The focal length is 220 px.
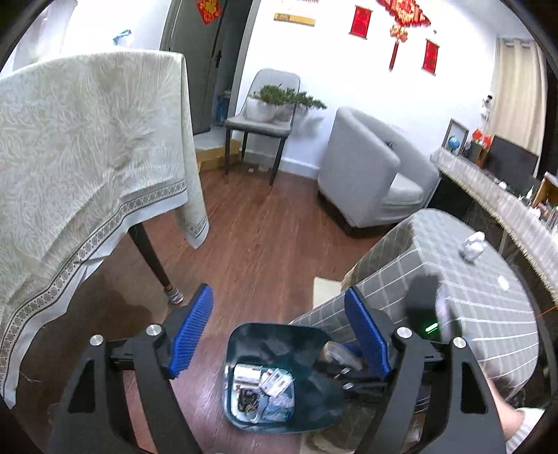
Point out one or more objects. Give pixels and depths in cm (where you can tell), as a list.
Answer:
- dark teal trash bin [279,331]: 42.3 cm
- pale patterned cloth [86,147]

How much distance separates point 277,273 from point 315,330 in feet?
1.596

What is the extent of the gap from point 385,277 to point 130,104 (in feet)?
1.534

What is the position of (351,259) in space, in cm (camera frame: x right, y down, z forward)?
(37.9, 14.5, 104.7)

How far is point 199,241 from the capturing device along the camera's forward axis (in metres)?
0.501

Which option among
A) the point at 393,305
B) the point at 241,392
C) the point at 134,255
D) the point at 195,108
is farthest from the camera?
the point at 195,108

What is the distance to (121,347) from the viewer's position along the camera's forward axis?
0.206 ft

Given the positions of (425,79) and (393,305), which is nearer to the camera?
(393,305)

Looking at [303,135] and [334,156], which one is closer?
[334,156]

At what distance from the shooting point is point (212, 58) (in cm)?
179.2

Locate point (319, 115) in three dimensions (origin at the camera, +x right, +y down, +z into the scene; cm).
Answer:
(32.7, -89.4, 146.3)

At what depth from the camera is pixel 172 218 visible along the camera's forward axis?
1009mm

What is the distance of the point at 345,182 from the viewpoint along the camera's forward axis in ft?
3.697

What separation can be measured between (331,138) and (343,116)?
0.160 metres

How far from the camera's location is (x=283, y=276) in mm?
879

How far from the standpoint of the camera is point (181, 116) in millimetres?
318

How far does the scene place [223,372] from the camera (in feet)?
1.733

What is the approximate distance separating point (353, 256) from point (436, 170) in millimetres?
876
